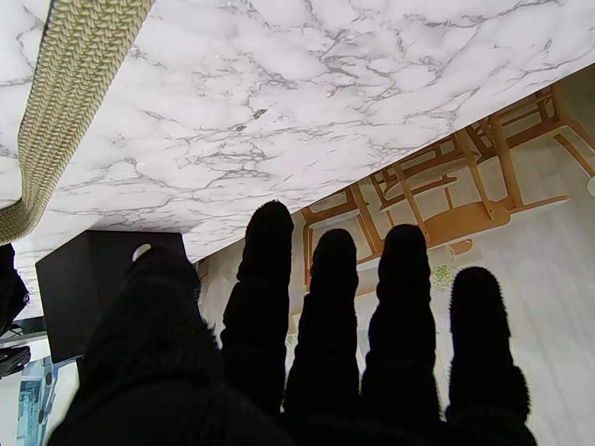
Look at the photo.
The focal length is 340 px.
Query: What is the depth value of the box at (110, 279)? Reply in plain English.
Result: Somewhere near 45 cm.
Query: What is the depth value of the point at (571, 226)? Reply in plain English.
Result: Somewhere near 53 cm.
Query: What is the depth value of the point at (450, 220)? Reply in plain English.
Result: Somewhere near 62 cm.
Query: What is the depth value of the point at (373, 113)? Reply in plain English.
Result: Somewhere near 34 cm.
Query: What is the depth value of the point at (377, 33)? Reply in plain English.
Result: Somewhere near 23 cm.
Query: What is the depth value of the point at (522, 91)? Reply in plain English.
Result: Somewhere near 38 cm.
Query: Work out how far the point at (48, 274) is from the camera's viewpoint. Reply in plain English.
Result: Close to 49 cm.
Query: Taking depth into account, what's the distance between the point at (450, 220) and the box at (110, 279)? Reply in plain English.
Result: approx 56 cm
